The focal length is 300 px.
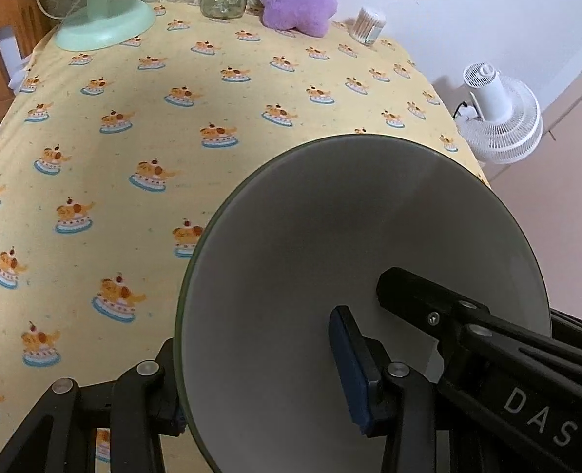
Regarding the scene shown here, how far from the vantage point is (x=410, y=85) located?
480mm

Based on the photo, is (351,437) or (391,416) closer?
(391,416)

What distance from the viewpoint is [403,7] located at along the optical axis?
0.504 metres

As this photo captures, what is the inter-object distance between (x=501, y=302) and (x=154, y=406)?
0.128 metres

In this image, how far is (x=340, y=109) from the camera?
0.374 metres

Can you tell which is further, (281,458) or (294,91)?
(294,91)

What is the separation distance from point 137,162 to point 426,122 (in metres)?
0.432

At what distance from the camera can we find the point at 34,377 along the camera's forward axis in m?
0.149

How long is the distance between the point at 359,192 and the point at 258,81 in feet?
1.023

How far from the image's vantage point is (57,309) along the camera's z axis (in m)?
0.180

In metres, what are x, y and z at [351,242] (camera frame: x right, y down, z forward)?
(0.025, 0.003, 0.123)

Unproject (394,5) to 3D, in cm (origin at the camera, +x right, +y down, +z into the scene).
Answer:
(24.3, -52.0, 50.0)

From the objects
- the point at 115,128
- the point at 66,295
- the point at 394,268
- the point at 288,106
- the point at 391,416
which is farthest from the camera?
the point at 288,106

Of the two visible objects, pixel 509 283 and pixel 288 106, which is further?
pixel 288 106

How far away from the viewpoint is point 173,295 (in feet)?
0.716

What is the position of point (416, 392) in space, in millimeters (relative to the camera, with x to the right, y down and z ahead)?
(34, 42, 68)

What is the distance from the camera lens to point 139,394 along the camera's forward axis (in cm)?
6.2

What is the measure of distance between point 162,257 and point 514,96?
2.996ft

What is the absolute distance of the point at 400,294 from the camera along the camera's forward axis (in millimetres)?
116

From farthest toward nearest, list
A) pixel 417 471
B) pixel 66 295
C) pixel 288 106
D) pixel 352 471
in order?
pixel 288 106, pixel 66 295, pixel 352 471, pixel 417 471

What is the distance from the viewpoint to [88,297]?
19.4cm

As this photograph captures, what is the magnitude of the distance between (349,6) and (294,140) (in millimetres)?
446

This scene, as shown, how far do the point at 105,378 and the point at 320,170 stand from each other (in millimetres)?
209
